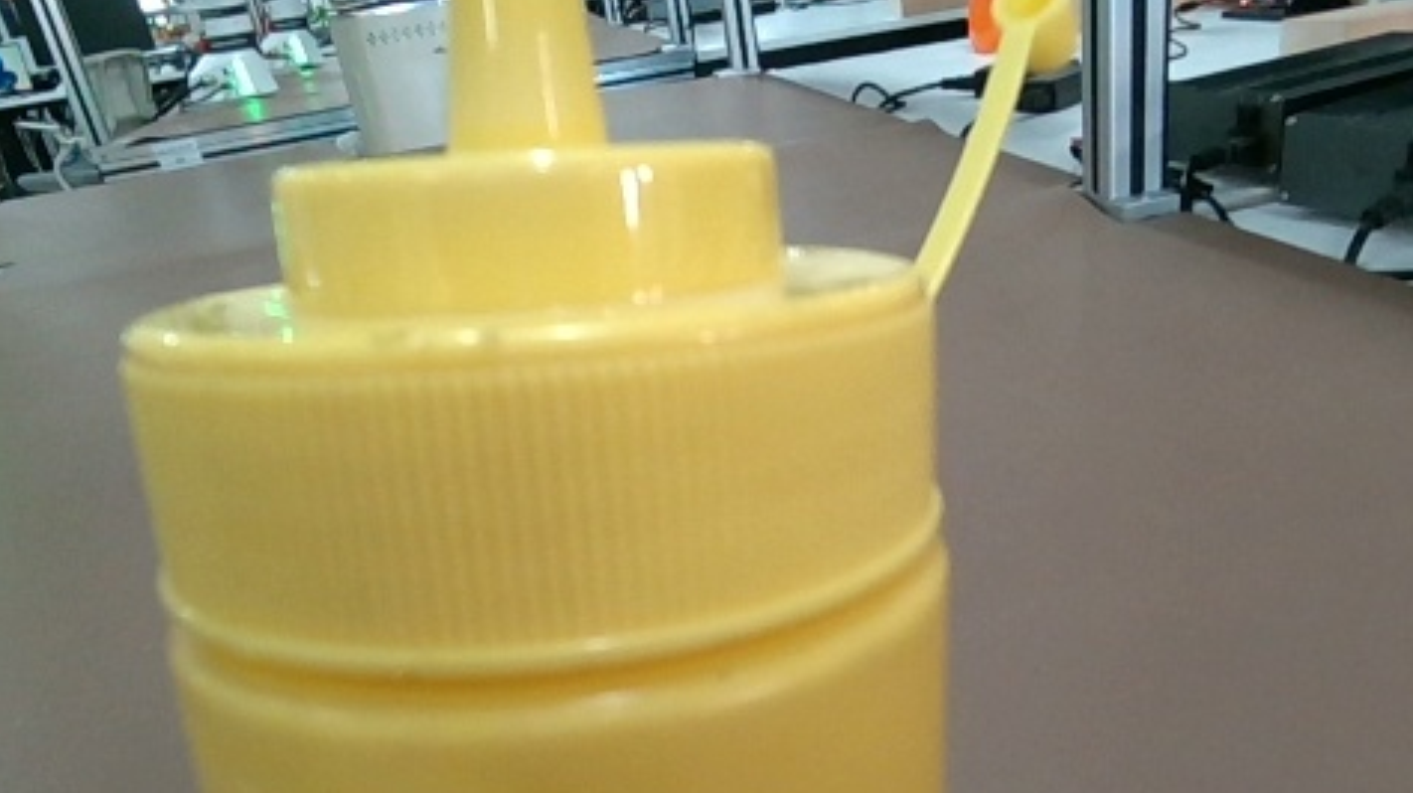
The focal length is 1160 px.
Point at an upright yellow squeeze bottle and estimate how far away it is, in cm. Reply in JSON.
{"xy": [570, 722], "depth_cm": 7.9}
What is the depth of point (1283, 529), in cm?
36.9
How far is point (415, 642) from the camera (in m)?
0.079
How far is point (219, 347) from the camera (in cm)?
7.7
